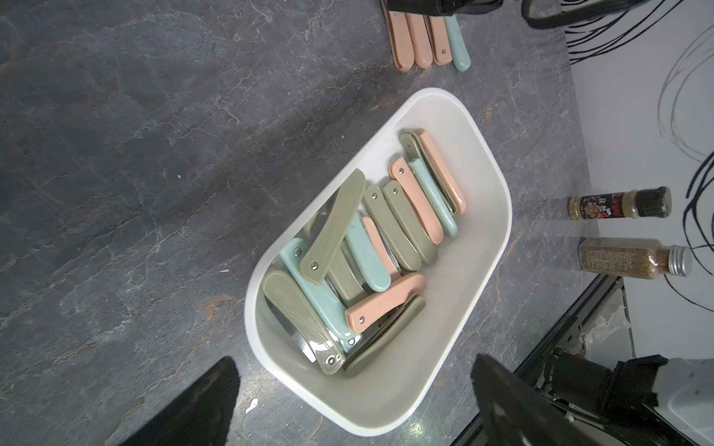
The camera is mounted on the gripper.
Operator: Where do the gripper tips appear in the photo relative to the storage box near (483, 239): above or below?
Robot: The gripper tips appear below the storage box near (483, 239) in the photo.
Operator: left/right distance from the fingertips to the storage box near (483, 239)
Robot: To line the gripper up with the storage box near (483, 239), it needs to move 13.9cm right.
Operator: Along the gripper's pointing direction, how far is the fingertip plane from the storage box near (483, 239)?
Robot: The forward distance from the fingertips along the tool axis to the storage box near (483, 239) is 17.0cm.
